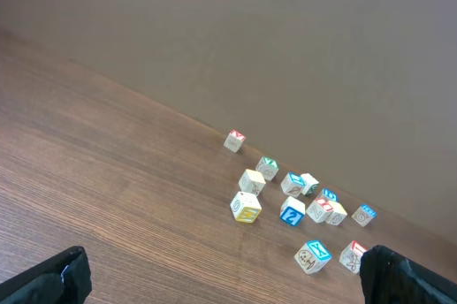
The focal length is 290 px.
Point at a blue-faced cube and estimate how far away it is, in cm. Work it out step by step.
Position in the image: (313, 255)
Edge pixels: (301, 267), (323, 245)
Apparent size = sqrt((323 - 301)^2 + (267 - 245)^2) = 31 px
Actual size ≈ 4.2 cm
Distance = focal length * actual size / apparent size = 290 * 4.2 / 31 = 39.3 cm
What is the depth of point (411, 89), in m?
0.559
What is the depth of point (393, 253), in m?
0.085
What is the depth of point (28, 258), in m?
0.236
